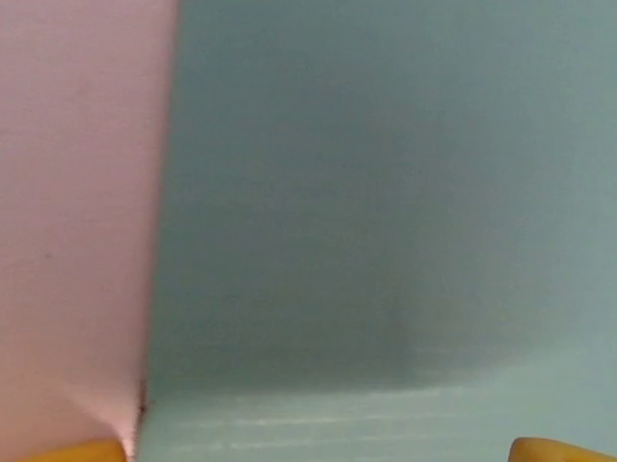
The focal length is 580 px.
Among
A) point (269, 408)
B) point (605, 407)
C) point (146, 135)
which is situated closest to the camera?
point (146, 135)

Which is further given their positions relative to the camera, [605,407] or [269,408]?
[605,407]

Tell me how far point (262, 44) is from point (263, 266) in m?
0.03

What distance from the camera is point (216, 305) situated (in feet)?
0.31

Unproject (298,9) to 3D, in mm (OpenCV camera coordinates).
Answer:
(-1, -32, 85)

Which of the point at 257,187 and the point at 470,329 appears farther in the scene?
the point at 470,329

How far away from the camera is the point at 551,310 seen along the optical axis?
0.392ft

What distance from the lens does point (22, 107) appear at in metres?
0.08

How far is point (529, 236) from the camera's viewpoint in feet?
0.37

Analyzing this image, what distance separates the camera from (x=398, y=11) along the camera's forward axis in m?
0.09

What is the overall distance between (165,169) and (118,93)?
1.2cm

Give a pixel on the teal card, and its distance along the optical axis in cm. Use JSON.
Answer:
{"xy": [469, 192], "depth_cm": 10.4}

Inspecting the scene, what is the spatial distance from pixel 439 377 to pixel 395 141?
0.05 meters

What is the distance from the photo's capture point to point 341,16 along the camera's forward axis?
8.7 cm

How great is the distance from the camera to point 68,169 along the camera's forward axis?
79mm

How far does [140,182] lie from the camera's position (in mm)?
83

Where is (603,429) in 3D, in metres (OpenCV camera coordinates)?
(0.072, 0.048, 0.137)
